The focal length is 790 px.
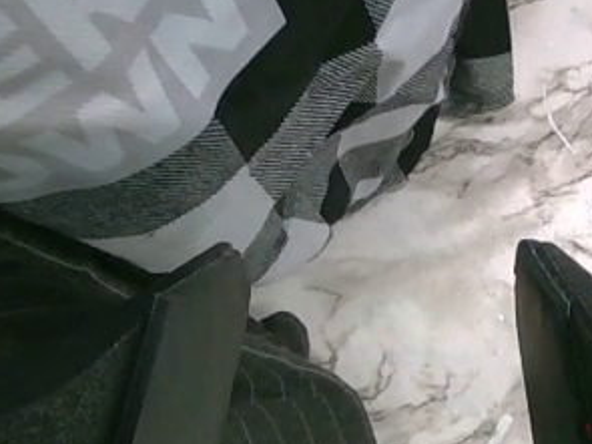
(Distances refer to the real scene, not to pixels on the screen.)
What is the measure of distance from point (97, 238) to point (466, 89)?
0.262m

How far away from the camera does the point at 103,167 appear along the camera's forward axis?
12.2 cm

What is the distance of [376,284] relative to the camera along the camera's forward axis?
385mm

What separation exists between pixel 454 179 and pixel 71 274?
26.2 cm

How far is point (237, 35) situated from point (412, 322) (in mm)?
277

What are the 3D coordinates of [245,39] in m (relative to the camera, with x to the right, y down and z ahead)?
(-0.008, -0.029, 0.126)

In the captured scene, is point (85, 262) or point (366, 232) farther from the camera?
point (366, 232)

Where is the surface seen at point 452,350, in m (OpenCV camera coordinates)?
(0.076, 0.062, 0.378)

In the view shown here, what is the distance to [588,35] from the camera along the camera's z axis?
39.7cm

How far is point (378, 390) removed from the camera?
0.378m

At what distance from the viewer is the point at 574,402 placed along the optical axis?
9.5cm

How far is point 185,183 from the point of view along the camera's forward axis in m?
0.139

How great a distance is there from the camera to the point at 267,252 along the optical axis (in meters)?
0.204

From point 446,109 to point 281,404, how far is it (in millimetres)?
170

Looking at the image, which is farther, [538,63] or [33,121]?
[538,63]

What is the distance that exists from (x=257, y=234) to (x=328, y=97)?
0.039m

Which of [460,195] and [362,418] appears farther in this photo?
[460,195]

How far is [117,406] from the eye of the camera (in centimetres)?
8.9

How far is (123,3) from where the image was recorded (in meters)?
0.101

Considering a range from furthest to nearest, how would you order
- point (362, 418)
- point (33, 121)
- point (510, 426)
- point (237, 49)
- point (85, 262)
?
point (510, 426)
point (362, 418)
point (85, 262)
point (237, 49)
point (33, 121)

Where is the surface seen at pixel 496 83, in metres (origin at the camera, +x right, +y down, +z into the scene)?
(0.096, -0.066, 0.363)

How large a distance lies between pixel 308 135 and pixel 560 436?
85 millimetres

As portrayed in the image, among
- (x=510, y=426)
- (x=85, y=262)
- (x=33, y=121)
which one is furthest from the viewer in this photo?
(x=510, y=426)
